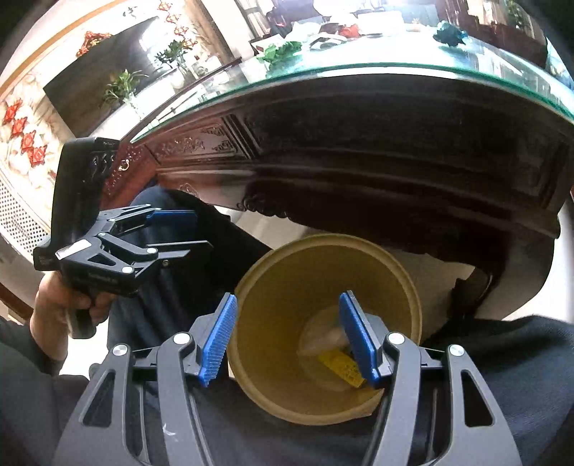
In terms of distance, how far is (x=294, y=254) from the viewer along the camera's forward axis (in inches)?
14.19

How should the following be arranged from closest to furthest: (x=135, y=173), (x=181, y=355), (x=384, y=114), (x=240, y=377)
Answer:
(x=181, y=355) < (x=384, y=114) < (x=240, y=377) < (x=135, y=173)

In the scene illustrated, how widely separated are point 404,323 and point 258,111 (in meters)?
0.344

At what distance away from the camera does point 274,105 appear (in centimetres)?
22.8

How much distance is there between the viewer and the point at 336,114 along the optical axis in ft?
0.665

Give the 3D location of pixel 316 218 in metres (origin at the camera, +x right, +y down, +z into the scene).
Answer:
(0.050, -0.035, 0.350)

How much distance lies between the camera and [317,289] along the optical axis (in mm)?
447

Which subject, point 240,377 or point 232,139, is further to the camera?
point 232,139

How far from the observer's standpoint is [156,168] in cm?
61.3

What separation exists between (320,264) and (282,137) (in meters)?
0.223

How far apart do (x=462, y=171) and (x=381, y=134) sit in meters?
0.098

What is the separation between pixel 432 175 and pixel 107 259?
303 millimetres

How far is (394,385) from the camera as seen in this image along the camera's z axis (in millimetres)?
50

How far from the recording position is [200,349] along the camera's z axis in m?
0.072

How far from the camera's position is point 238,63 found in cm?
167.7

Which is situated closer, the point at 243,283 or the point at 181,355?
the point at 181,355

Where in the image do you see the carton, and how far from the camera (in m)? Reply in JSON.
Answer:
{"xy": [339, 363], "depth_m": 0.387}

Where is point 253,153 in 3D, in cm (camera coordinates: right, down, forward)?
(-5.1, -14.2, 33.5)
